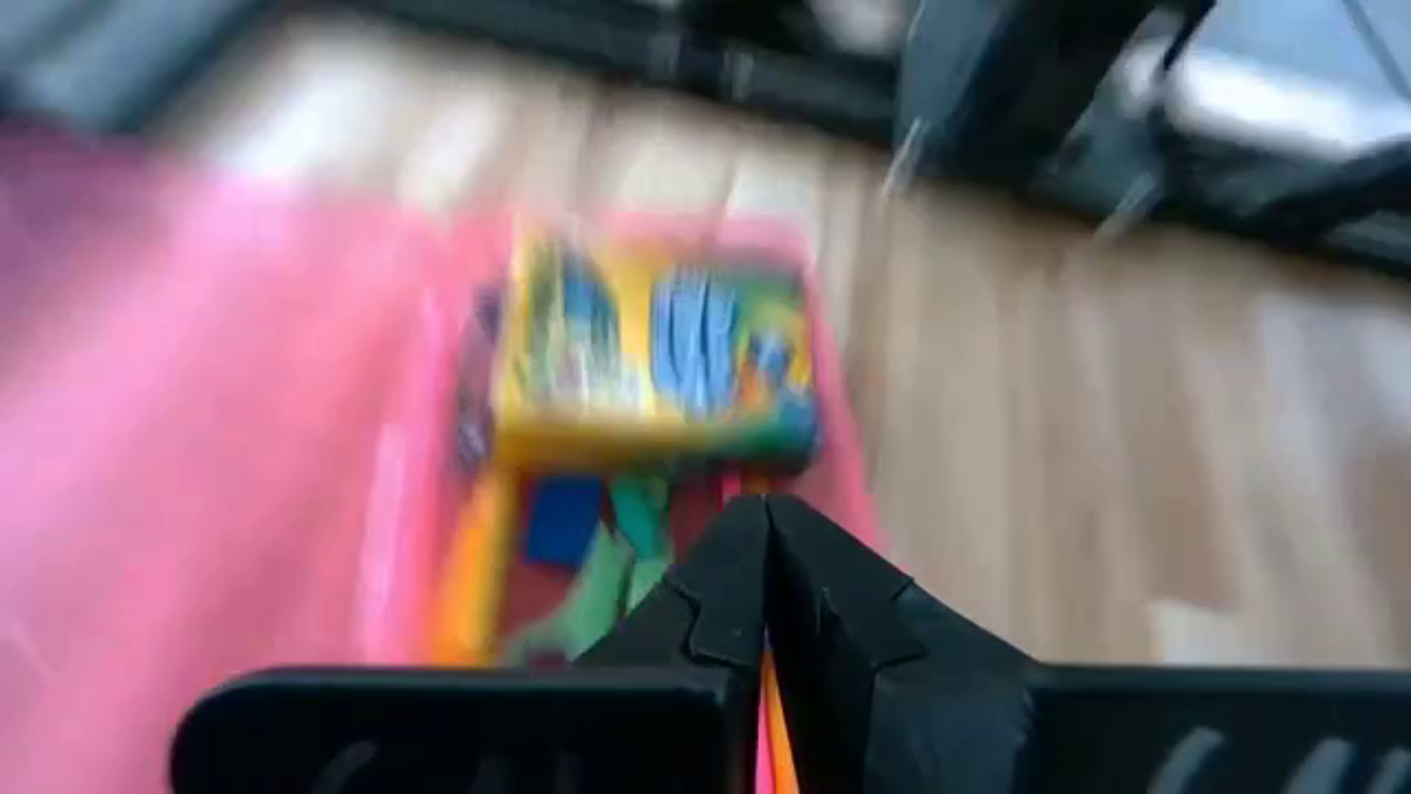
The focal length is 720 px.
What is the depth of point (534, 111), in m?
0.317
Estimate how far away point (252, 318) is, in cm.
24.2
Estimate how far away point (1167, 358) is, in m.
0.292
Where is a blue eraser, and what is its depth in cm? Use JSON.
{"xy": [565, 508], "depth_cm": 20.5}
